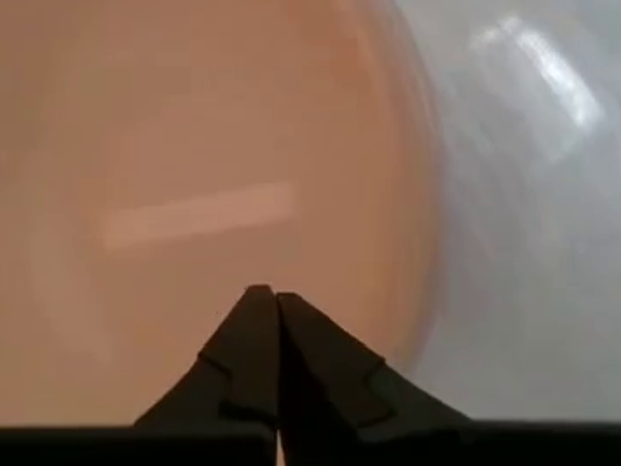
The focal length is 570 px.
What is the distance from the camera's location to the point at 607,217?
19.6 cm

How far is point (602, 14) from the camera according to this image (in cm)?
19.5

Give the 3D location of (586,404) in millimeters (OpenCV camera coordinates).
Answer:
(88, 55, 200)

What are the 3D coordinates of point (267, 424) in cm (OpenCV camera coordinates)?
(-0.4, 2.0, 5.8)

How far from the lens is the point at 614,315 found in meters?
0.197

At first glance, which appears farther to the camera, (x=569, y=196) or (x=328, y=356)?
(x=569, y=196)

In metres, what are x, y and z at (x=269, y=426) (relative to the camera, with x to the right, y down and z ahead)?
(-0.004, 0.019, 0.057)

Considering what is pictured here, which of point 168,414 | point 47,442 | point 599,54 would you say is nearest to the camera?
point 47,442

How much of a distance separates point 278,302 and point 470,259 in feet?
0.412

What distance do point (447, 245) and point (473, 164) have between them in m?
0.029

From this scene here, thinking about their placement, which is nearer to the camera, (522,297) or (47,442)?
(47,442)

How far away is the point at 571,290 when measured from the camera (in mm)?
200

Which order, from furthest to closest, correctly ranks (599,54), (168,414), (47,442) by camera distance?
(599,54) → (168,414) → (47,442)

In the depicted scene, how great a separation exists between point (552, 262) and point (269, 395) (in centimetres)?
15.9

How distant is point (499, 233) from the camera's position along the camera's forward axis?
205 millimetres

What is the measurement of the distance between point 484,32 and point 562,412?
0.130 metres

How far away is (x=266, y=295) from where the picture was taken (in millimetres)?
101

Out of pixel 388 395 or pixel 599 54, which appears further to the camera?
pixel 599 54

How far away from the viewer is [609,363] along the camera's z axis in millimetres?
198

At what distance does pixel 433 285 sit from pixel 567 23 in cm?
9.7

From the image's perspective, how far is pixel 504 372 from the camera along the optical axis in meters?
0.206

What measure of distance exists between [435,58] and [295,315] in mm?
146

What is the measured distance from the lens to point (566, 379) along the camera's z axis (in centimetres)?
20.1
